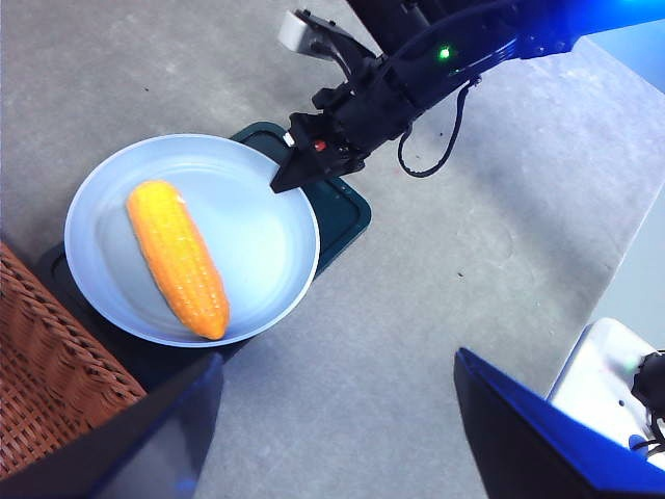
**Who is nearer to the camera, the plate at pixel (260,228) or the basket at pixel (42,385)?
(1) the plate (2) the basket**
2

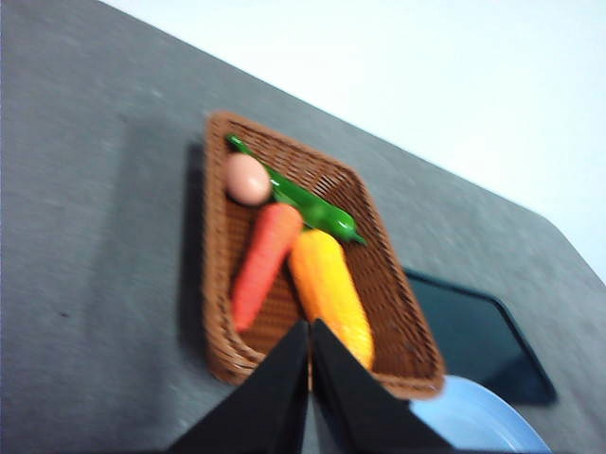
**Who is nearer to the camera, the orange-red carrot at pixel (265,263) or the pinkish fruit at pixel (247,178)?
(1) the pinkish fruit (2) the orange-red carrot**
2

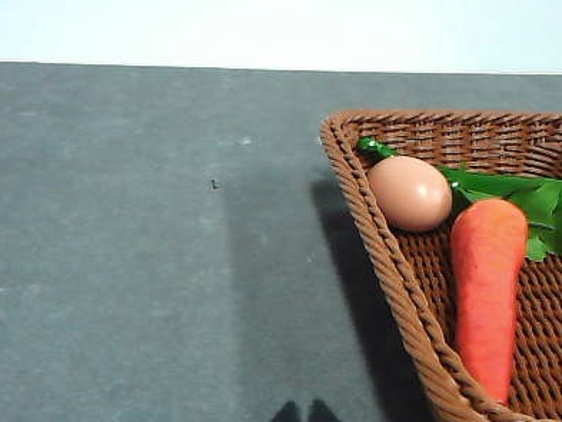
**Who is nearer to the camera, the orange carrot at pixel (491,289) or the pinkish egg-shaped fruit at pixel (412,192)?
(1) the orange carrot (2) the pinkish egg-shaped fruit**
1

